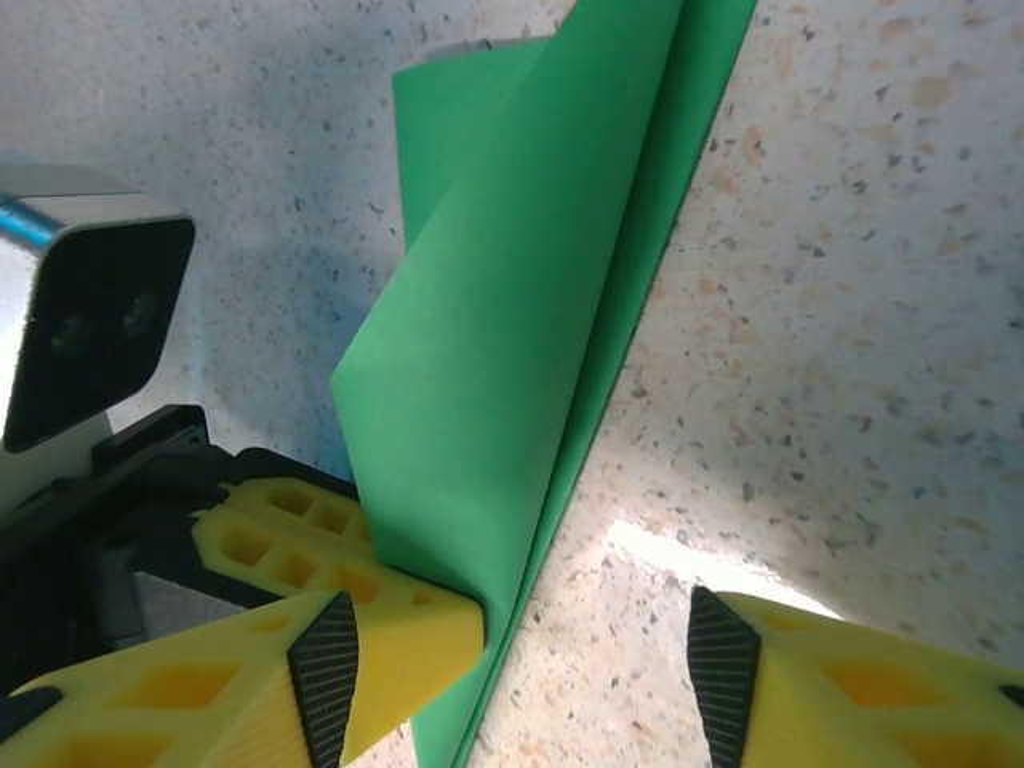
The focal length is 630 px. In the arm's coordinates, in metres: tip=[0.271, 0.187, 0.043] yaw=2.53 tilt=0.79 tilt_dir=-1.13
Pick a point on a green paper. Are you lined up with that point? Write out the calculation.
Green paper: pixel (549, 152)
Spot straight below the gripper: (649, 555)
Error right in the image ≈ -0.006 m
Error up in the image ≈ 0.071 m
Image right, in the arm's axes = (cos(yaw), sin(yaw)) = (cos(2.53), sin(2.53)) = (-0.819, 0.574)
Image up, in the arm's axes = (-sin(yaw), cos(yaw)) = (-0.574, -0.819)
Move = error right × image right + error up × image up = -0.006 × (-0.819, 0.574) + 0.071 × (-0.574, -0.819) = (-0.036, -0.062) m
Target = tip + move = (0.271, 0.187) + (-0.036, -0.062) = (0.235, 0.125) m
Distance to move = √((-0.036)² + (-0.062)²) = 0.072 m
Lined up (within 0.02 m)? 0.072 ≥ 0.02, so no
